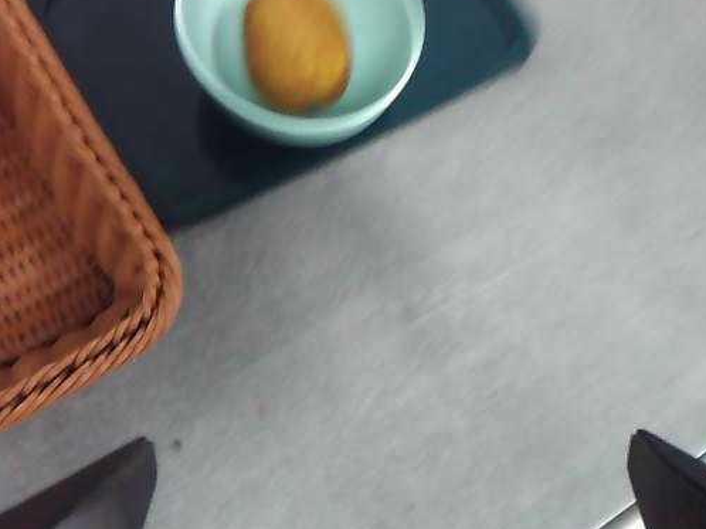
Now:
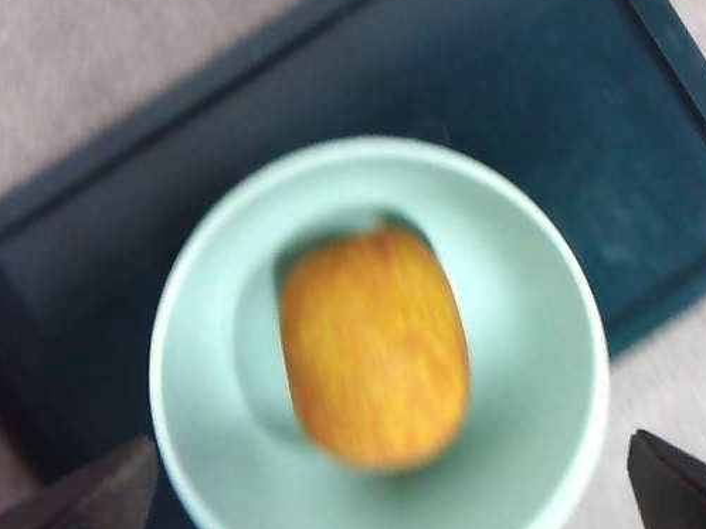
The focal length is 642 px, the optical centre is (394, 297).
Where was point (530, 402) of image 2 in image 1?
[384, 77]
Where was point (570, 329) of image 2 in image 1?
[405, 25]
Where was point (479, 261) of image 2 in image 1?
[359, 8]
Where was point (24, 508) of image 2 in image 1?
on the gripper
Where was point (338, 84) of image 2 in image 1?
out of view
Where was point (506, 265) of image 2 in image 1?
[373, 4]
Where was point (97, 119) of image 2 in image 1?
out of view
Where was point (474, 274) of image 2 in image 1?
[356, 18]
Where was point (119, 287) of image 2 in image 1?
[136, 21]
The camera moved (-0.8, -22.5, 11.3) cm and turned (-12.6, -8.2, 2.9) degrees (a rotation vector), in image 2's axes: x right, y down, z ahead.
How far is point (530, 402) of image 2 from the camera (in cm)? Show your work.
Same point in image 1: (384, 77)
Lens distortion: small
Corrected for the turn = (384, 77) rotated by (12.6, 8.2, -2.9) degrees = (464, -101)
Parallax in y = -101 - 402 = -503 px
Pixels from centre = -101 - 297 = -398 px
Depth = (focal length · move down - pixels from centre · move ahead) / parallax = (642 · (-22.5) - (-398) · 11.3) / (-503) = (-14445 - (-4497.4)) / (-503) = -9947.6 / (-503) = 19.8 cm
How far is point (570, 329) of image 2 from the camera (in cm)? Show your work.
Same point in image 1: (405, 25)
Lens distortion: small
Corrected for the turn = (405, 25) rotated by (12.6, 8.2, -2.9) degrees = (486, -170)
Parallax in y = -170 - 329 = -499 px
Pixels from centre = -170 - 297 = -467 px
Depth = (focal length · move down - pixels from centre · move ahead) / parallax = (642 · (-22.5) - (-467) · 11.3) / (-499) = (-14445 - (-5277.1)) / (-499) = -9167.9 / (-499) = 18.4 cm
